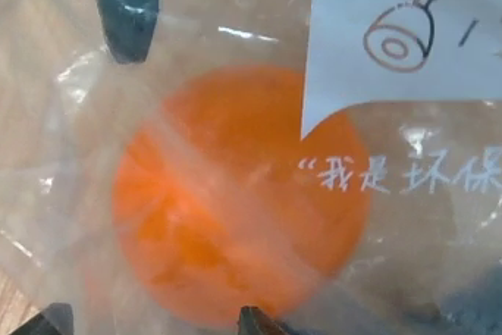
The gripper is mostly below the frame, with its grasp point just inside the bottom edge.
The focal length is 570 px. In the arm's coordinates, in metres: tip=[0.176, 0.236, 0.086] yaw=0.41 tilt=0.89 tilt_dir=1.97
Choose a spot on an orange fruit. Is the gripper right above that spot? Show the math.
Orange fruit: pixel (229, 221)
Where the gripper would land: (157, 303)
Error right in the image ≈ 0.024 m
Error up in the image ≈ 0.029 m
Image right, in the arm's axes = (cos(yaw), sin(yaw)) = (cos(0.41), sin(0.41)) = (0.917, 0.399)
Image up, in the arm's axes = (-sin(yaw), cos(yaw)) = (-0.399, 0.917)
Move = error right * image right + error up * image up = 0.024 * (0.917, 0.399) + 0.029 * (-0.399, 0.917) = (0.010, 0.036) m
New position = tip + move = (0.176, 0.236) + (0.010, 0.036) = (0.186, 0.272) m
Distance to move = sqrt(0.010^2 + 0.036^2) = 0.037 m
Lined up (within 0.02 m)? 0.037 >= 0.02, so no
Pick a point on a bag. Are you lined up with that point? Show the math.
Bag: pixel (96, 99)
Where the gripper would land: (157, 303)
Error right in the image ≈ -0.025 m
Error up in the image ≈ 0.078 m
Image right, in the arm's axes = (cos(yaw), sin(yaw)) = (cos(0.41), sin(0.41)) = (0.917, 0.399)
Image up, in the arm's axes = (-sin(yaw), cos(yaw)) = (-0.399, 0.917)
Move = error right * image right + error up * image up = -0.025 * (0.917, 0.399) + 0.078 * (-0.399, 0.917) = (-0.054, 0.062) m
New position = tip + move = (0.176, 0.236) + (-0.054, 0.062) = (0.122, 0.298) m
Distance to move = sqrt((-0.054)^2 + 0.062^2) = 0.082 m
Lined up (within 0.02 m)? 0.082 >= 0.02, so no
